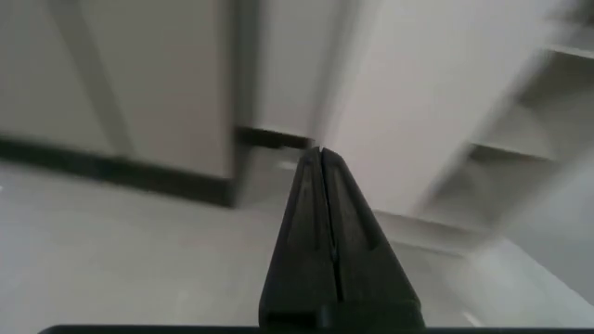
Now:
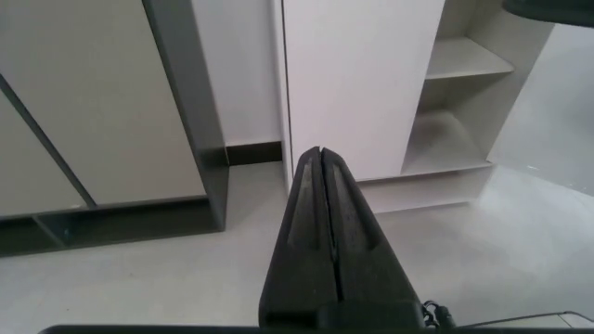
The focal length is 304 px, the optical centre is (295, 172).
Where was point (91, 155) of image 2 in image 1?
[134, 124]
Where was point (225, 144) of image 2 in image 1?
[254, 126]
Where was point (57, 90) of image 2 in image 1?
[117, 66]
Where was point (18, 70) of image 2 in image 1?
[87, 41]
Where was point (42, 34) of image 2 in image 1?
[116, 19]
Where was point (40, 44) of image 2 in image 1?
[113, 26]
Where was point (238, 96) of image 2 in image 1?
[283, 88]
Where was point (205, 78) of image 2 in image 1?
[257, 66]
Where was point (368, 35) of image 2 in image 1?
[426, 104]
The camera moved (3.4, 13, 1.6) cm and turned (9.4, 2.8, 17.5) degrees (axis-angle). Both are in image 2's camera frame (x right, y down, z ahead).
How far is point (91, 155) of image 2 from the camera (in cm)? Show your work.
Match in image 1: (134, 124)
Lens distortion: small
Corrected for the turn = (134, 124) rotated by (-9.4, -2.8, -17.5) degrees = (115, 227)
Shift in y = 227 - 155 = 72 px
Pixels from centre = 227 - 172 = 55 px
Depth = (focal length * move down - pixels from centre * move ahead) / shift = (304 * 13 - 55 * 1.6) / 72 = (3952 - 88) / 72 = 3864 / 72 = 53.7 cm
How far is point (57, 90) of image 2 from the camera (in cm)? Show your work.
Match in image 1: (117, 66)
Lens distortion: small
Corrected for the turn = (117, 66) rotated by (-9.4, -2.8, -17.5) degrees = (86, 176)
Shift in y = 176 - 90 = 86 px
Pixels from centre = 176 - 172 = 4 px
Depth = (focal length * move down - pixels from centre * move ahead) / shift = (304 * 13 - 4 * 1.6) / 86 = (3952 - 6.4) / 86 = 3945.6 / 86 = 45.9 cm
